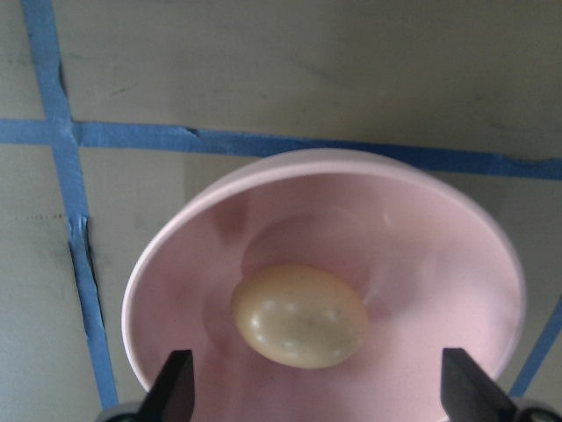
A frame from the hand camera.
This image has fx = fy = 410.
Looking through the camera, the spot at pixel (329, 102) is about 15 cm away.
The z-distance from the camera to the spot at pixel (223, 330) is 18 cm.
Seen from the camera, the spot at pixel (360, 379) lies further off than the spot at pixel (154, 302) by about 4 cm.
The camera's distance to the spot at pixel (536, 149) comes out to 16 cm.
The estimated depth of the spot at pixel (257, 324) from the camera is 16 cm.
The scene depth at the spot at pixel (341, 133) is 16 cm.
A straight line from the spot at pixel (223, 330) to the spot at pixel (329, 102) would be 11 cm long.
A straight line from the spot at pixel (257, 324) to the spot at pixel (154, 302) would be 4 cm long.
